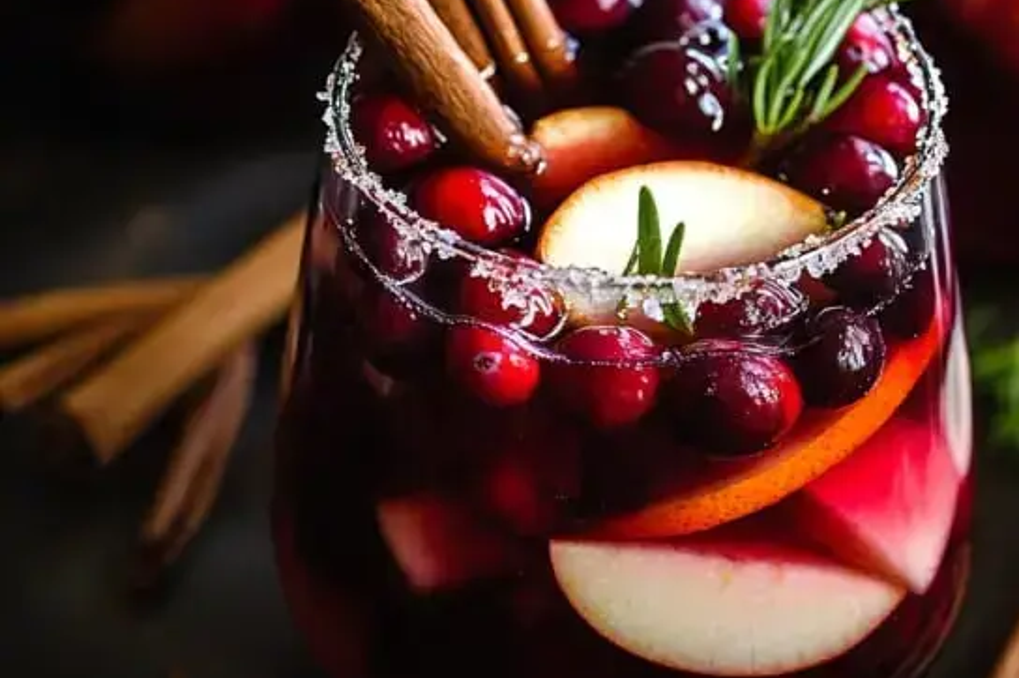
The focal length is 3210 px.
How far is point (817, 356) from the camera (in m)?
0.40
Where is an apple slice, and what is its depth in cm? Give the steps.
Position in the image: (723, 604)
Opposite edges: (559, 581), (885, 619)
Apparent size = sqrt((885 - 559)^2 + (619 - 581)^2) = 328 px
Actual size ≈ 4.2 cm
Distance from the camera = focal length * actual size / apparent size = 3210 * 4.2 / 328 = 41.1 cm
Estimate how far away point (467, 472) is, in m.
0.40
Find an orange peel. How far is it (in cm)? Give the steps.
Position in the image: (783, 457)
Opposite edges: (592, 536), (941, 345)
Apparent size = sqrt((941 - 592)^2 + (536 - 345)^2) = 398 px
Actual size ≈ 4.9 cm
Distance from the camera = focal length * actual size / apparent size = 3210 * 4.9 / 398 = 39.5 cm
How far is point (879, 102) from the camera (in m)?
0.43
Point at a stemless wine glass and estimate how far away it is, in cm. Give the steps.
Position in the image: (611, 495)
Opposite edges: (281, 465), (963, 502)
Apparent size = sqrt((963 - 281)^2 + (502 - 465)^2) = 683 px
Actual size ≈ 8.7 cm
Distance from the camera = focal length * actual size / apparent size = 3210 * 8.7 / 683 = 40.9 cm
